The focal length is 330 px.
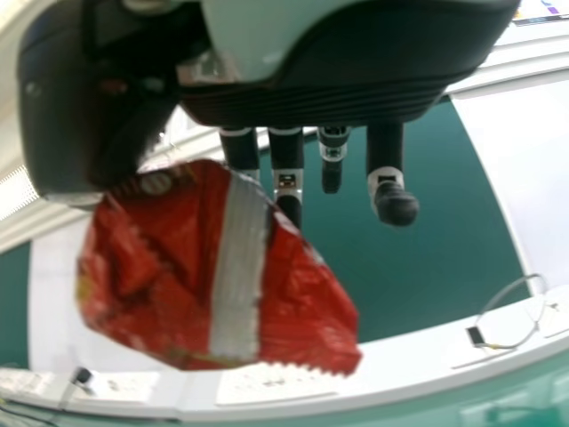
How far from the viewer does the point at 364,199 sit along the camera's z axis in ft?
1.89

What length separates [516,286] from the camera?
1.507ft

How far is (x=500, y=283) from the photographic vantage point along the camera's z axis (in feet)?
1.54

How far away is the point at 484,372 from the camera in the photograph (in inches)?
15.03

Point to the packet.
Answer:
(179,268)

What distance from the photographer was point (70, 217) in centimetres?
77.2

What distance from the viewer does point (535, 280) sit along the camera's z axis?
453mm

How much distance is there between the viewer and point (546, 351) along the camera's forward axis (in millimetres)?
367

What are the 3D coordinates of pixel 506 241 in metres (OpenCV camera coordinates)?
(0.329, 0.045, 0.487)

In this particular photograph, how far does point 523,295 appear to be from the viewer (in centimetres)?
45.2
